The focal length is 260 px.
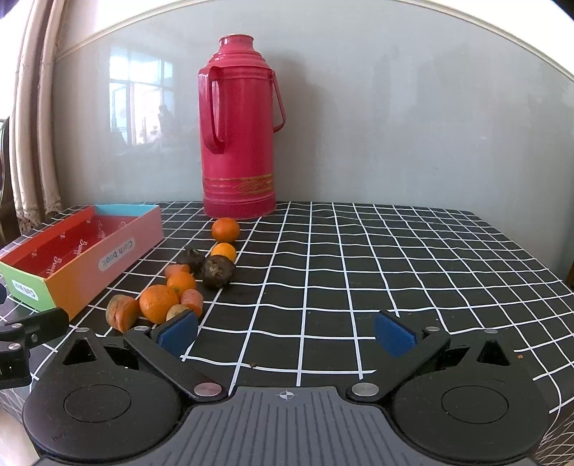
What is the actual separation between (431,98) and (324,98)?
10.13 inches

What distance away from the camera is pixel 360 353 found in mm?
202

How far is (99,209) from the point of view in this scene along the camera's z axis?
16.19 inches

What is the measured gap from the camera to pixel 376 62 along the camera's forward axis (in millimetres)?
471

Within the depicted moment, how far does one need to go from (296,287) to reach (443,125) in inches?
21.02

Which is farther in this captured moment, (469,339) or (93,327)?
(93,327)

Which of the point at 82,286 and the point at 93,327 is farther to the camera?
the point at 82,286

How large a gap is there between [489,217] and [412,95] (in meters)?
0.384

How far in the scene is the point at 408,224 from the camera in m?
0.474

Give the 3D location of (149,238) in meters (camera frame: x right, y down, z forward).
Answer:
(-0.206, -0.014, 0.370)

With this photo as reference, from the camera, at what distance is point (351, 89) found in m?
0.505

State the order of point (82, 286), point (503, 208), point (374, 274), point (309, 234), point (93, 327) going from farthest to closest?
point (503, 208)
point (309, 234)
point (374, 274)
point (82, 286)
point (93, 327)

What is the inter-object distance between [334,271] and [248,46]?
1.424ft

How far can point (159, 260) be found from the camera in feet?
1.142

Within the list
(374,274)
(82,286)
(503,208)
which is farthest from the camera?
(503,208)

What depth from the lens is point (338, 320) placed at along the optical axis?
0.794 feet

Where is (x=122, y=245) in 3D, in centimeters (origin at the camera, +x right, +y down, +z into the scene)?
(-21.3, -0.2, 30.7)

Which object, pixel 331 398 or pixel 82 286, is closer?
pixel 331 398

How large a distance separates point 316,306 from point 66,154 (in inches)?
35.28

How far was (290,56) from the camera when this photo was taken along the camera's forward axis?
48.6 centimetres

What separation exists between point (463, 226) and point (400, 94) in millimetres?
322

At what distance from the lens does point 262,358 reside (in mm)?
200

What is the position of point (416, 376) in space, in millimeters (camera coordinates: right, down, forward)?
(37, 37, 63)
